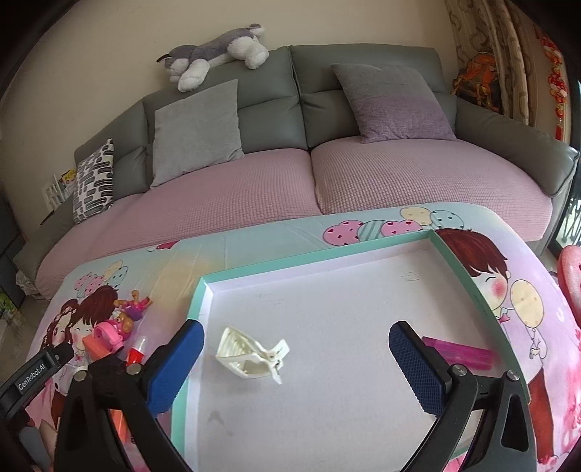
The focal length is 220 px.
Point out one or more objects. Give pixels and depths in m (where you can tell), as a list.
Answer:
- pink lighter [458,352]: 0.143 m
- tray [203,291]: 0.250 m
- white hair clip [251,354]: 0.150 m
- plush husky [214,51]
- grey sofa [363,105]: 0.613 m

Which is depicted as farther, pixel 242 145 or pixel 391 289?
pixel 242 145

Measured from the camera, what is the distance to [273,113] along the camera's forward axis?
765mm

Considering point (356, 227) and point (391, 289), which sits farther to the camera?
point (356, 227)

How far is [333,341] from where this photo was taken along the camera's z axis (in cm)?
19.4

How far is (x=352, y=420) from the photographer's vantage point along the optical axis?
0.137m

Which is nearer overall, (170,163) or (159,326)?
(159,326)

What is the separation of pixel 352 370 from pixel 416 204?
11.83 inches

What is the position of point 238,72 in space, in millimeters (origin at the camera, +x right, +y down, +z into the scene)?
(-239, -788, 694)

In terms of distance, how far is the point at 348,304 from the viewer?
221 millimetres

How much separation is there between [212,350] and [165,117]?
3.114 feet

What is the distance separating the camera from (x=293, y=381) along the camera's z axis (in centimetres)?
17.2

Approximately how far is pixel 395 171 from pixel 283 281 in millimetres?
370

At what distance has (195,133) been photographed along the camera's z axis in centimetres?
67.6

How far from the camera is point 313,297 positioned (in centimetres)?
23.7

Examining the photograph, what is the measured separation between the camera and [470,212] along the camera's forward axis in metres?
0.290

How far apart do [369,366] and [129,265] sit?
1.449 ft

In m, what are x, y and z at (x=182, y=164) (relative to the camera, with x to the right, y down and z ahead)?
(-0.414, -0.338, 0.698)
